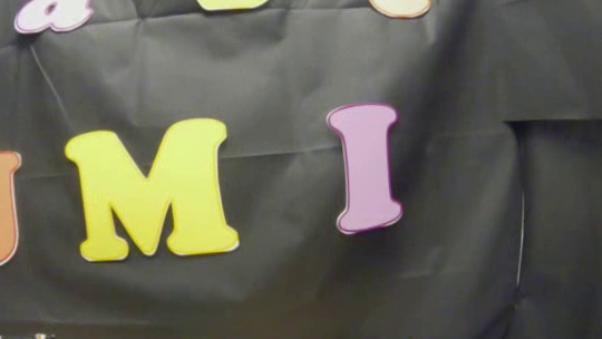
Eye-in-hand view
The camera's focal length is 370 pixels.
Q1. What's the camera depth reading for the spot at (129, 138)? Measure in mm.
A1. 704 millimeters

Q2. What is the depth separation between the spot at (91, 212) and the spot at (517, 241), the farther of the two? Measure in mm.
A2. 146 millimeters

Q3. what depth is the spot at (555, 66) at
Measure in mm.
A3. 698 millimeters

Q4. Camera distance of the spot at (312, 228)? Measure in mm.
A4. 751 millimeters

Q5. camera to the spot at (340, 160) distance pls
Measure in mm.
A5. 782 millimeters

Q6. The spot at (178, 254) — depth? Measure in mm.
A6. 697 millimeters

